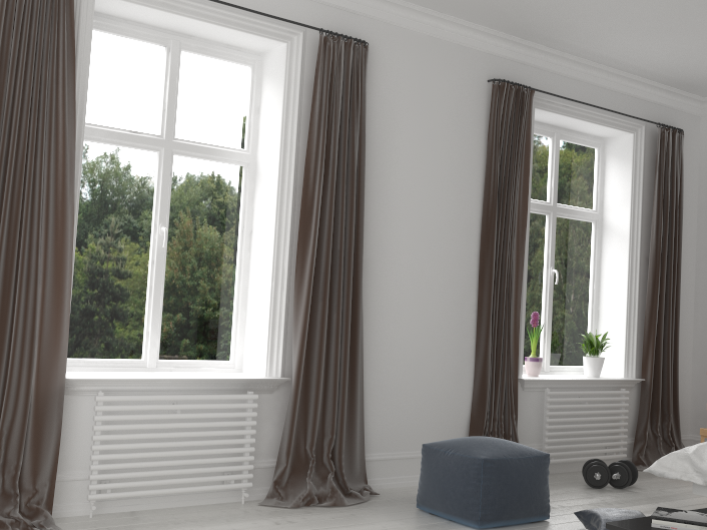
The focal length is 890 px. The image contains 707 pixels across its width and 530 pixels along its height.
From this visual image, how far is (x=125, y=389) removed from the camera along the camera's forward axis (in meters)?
4.57

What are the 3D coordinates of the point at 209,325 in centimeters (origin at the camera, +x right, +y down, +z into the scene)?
(-84, 35, 525)

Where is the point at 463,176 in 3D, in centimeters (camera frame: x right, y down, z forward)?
(73, -59, 589)

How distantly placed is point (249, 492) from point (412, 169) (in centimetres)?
220

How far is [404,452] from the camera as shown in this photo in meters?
5.59

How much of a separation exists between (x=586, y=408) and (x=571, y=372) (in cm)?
44

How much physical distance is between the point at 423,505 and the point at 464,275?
5.48ft

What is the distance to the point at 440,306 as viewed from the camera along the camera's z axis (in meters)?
5.77

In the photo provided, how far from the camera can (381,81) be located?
5.53 meters

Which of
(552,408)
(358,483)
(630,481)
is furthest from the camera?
(552,408)

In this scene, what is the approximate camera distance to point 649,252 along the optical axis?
22.9 ft

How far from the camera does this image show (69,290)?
4338 millimetres

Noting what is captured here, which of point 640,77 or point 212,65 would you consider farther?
point 640,77

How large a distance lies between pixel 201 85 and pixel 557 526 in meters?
3.18

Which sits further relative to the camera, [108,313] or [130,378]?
[108,313]

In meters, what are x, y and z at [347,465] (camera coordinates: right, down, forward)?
(-0.03, 1.17, 5.19)

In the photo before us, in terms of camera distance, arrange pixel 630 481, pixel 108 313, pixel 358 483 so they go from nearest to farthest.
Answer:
pixel 108 313, pixel 358 483, pixel 630 481

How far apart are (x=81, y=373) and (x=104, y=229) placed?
2.59 ft

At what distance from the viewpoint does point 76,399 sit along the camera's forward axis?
4.47 metres

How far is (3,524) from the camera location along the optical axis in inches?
158

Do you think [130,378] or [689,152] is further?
[689,152]

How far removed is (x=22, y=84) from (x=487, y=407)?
11.3 feet

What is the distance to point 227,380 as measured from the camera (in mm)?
4824
